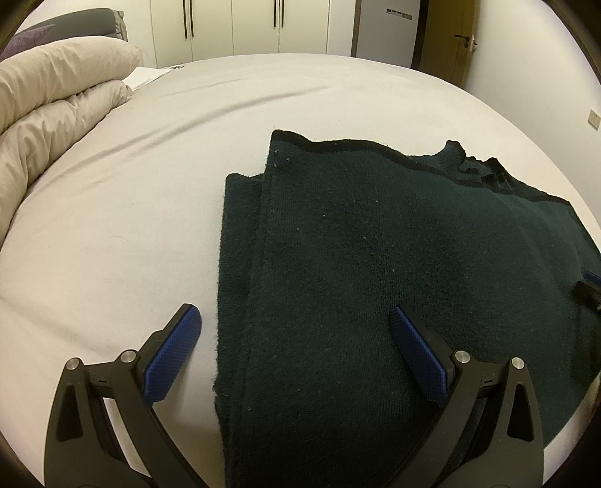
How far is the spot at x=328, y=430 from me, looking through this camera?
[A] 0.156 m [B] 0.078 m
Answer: [B] 0.078 m
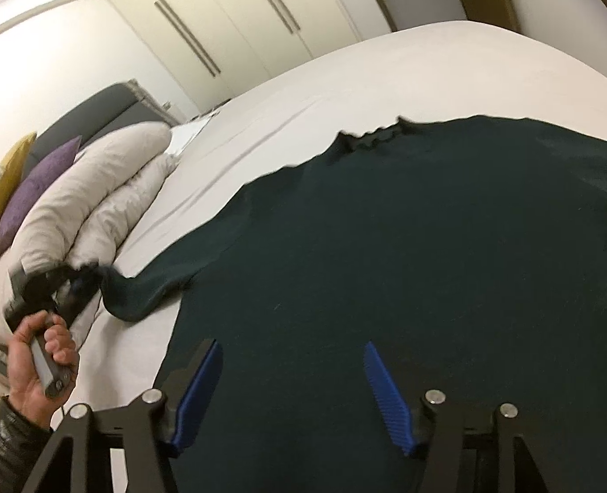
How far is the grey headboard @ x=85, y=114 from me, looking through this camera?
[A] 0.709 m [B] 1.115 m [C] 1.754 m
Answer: [B] 1.115 m
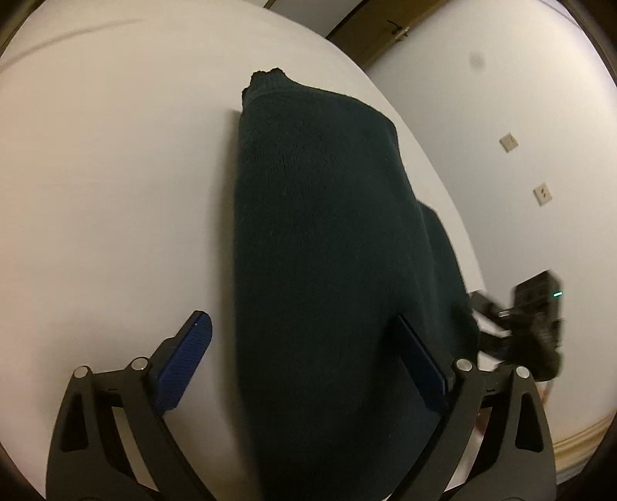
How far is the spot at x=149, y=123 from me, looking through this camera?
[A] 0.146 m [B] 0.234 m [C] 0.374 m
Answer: [A] 0.146 m
